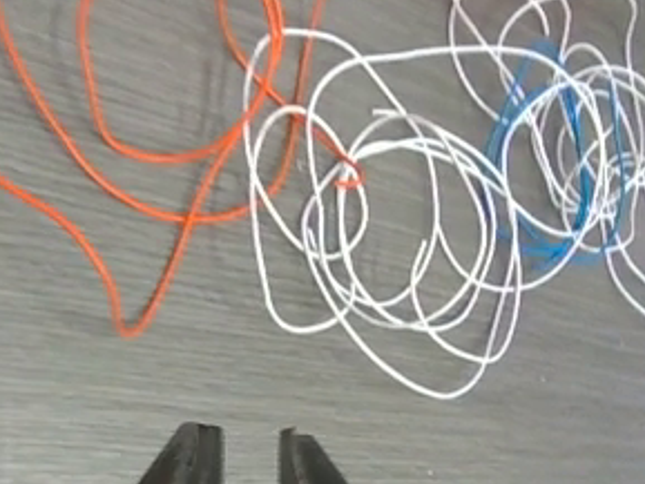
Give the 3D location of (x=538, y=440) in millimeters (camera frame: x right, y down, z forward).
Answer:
(106, 98, 428)

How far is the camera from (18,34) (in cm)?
28.0

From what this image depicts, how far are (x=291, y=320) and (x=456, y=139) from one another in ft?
0.364

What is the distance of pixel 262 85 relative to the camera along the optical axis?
31.3 centimetres

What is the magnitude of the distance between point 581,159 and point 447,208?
91mm

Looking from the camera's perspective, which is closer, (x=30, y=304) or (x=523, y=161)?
(x=30, y=304)

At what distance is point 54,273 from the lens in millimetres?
275

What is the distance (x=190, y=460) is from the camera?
0.397 ft

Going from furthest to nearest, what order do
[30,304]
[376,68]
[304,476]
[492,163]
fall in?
1. [492,163]
2. [376,68]
3. [30,304]
4. [304,476]

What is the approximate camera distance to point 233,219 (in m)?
0.325

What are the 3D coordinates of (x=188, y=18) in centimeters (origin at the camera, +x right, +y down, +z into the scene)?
(-4.9, -8.0, 32.5)

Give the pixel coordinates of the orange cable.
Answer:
(101, 143)

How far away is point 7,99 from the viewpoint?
27.5 centimetres

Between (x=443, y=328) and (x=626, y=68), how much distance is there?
0.225 m

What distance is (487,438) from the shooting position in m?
0.403

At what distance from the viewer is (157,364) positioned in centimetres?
29.5

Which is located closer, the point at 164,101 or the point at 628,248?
the point at 164,101

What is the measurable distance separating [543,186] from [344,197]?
5.41 inches
